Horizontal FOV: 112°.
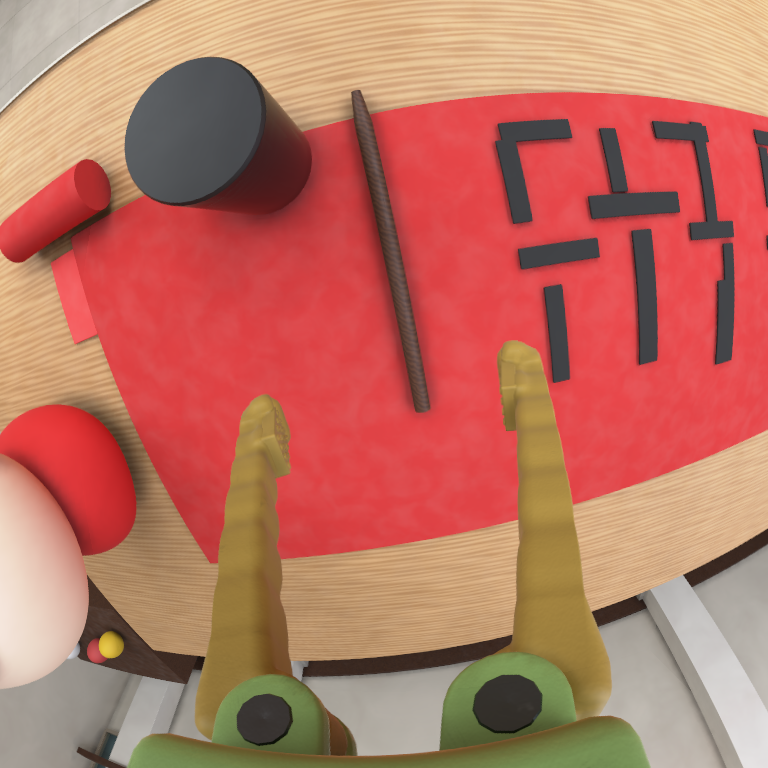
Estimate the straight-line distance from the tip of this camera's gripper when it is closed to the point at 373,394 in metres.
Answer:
0.408

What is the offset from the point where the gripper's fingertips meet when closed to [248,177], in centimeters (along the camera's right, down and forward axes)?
(-12.1, -18.4, 12.2)

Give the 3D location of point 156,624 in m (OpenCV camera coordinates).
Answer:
(-0.664, 0.702, 0.858)

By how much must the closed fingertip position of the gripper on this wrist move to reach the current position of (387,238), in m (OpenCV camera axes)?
(0.002, -0.190, 0.304)

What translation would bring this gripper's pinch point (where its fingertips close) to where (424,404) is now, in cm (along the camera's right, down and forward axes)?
(5.6, 2.6, 38.7)

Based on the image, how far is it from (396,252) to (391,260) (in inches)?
0.49

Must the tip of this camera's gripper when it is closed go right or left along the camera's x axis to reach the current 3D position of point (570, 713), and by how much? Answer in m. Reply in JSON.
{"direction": "right", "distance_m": 0.021}

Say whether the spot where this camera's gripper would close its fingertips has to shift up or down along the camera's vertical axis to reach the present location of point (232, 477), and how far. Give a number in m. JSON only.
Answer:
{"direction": "down", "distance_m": 0.026}

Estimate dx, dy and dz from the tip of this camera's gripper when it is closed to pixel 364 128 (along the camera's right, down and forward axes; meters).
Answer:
(-0.027, -0.328, 0.251)

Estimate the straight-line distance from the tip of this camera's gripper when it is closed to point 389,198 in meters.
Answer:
0.381

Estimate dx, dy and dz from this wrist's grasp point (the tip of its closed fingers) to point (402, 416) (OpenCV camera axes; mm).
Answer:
(26, 45, 420)

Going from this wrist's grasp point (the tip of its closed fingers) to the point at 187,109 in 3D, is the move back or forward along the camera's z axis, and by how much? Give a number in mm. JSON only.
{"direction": "forward", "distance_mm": 76}

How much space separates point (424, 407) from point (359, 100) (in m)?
0.435

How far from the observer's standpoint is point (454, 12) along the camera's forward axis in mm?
376

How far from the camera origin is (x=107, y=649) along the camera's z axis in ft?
3.844

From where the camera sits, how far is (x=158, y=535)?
0.713m

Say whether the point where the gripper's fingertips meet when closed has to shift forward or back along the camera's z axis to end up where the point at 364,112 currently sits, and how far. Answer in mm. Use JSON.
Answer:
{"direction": "forward", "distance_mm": 244}

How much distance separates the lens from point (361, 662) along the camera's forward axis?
80.25 inches

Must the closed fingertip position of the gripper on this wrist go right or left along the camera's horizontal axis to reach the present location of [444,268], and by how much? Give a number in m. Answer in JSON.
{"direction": "right", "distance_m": 0.080}
